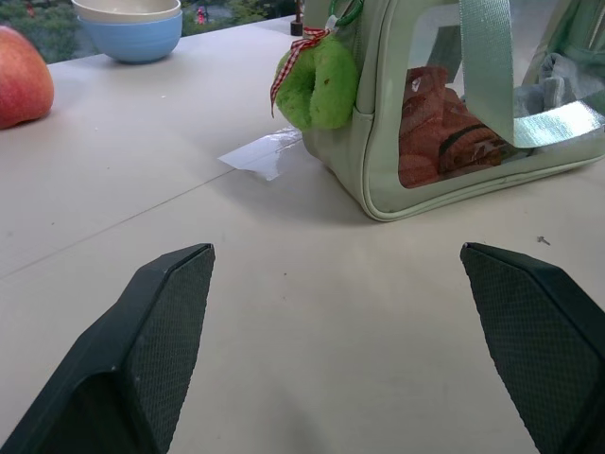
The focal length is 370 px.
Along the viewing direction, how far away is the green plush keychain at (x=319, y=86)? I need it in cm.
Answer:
About 20.8 cm
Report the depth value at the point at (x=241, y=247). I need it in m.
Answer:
About 0.228 m
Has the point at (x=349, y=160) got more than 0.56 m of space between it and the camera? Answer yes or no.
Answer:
No
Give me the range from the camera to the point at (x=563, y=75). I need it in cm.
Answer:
About 27.1 cm
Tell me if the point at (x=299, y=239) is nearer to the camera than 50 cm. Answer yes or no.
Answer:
Yes
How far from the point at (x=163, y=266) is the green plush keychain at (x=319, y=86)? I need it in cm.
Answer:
About 16.2 cm
